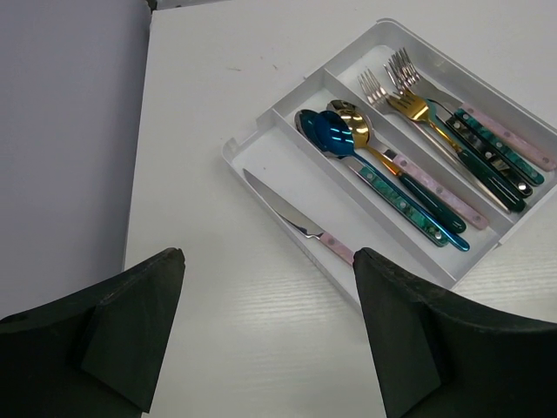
(1) How should the gripper move sideways to line up with the tray at (x=318, y=185): to the left or to the right?
Solution: Right.
(2) camera frame: the location of the tray at (x=318, y=185) relative to the pink-handled knife at (x=281, y=206), as left/right, up/down, forward/back distances? [m]
Solution: Right 0.041 metres, then up 0.024 metres, then forward 0.005 metres.
